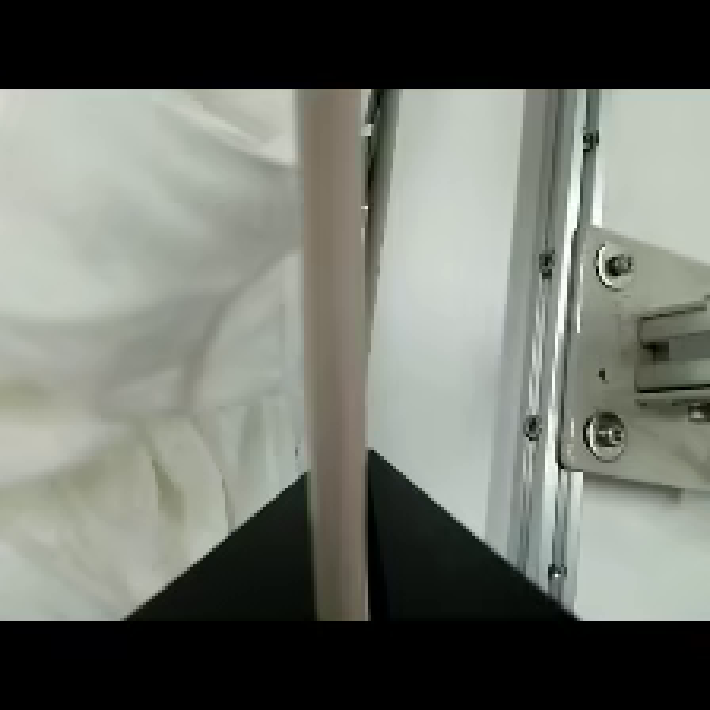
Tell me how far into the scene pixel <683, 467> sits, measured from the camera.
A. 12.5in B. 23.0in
A. 12.5in
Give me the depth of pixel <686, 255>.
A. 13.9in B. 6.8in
A. 13.9in
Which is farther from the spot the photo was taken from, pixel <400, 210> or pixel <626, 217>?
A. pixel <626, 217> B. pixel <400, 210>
A. pixel <626, 217>
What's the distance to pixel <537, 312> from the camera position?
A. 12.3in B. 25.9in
A. 12.3in
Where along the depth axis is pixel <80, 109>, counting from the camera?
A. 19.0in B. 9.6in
B. 9.6in
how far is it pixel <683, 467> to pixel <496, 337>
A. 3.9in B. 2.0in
A. 3.9in
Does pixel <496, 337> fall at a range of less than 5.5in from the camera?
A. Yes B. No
B. No
